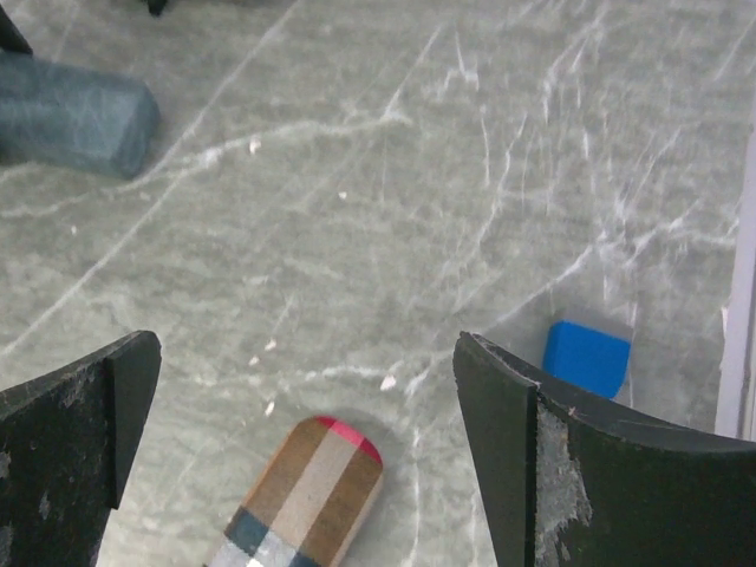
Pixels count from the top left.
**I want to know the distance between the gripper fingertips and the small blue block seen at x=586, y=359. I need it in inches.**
8.8 inches

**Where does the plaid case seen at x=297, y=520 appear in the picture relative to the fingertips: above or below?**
below

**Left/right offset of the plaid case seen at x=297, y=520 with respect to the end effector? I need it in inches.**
0.4 inches to the left

